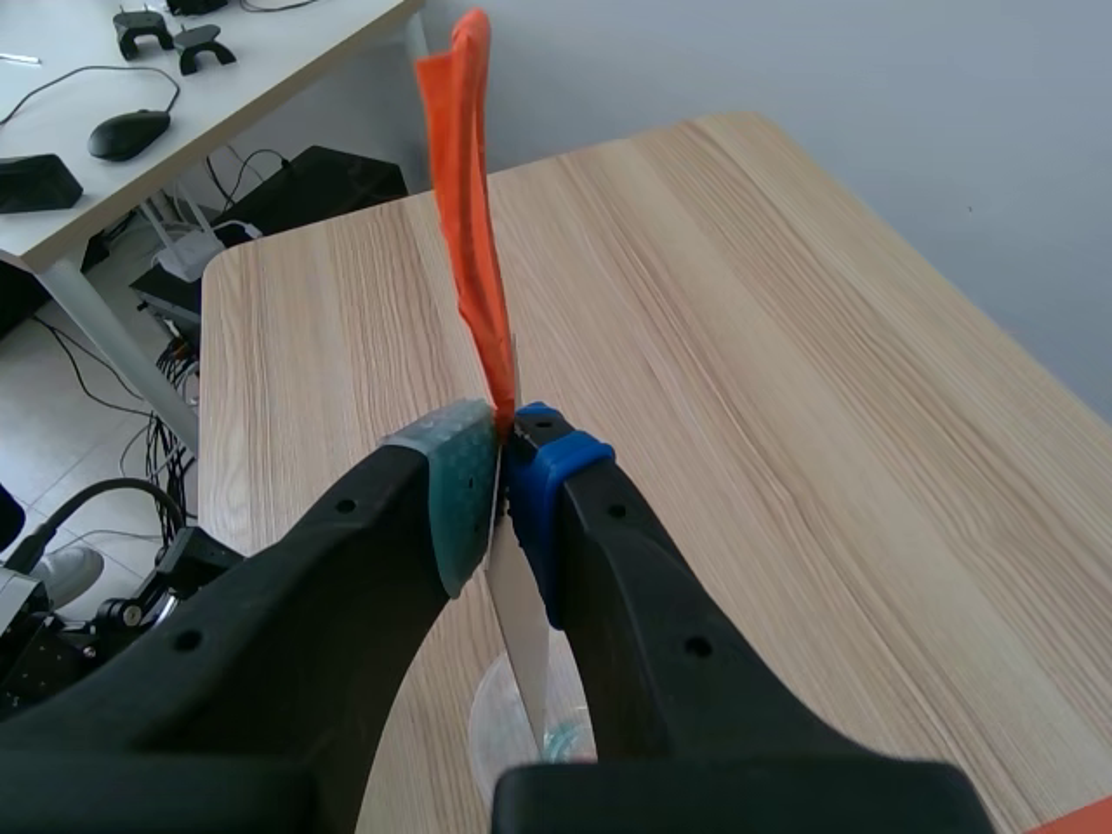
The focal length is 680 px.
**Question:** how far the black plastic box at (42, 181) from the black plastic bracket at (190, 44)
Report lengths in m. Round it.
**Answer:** Approx. 0.31 m.

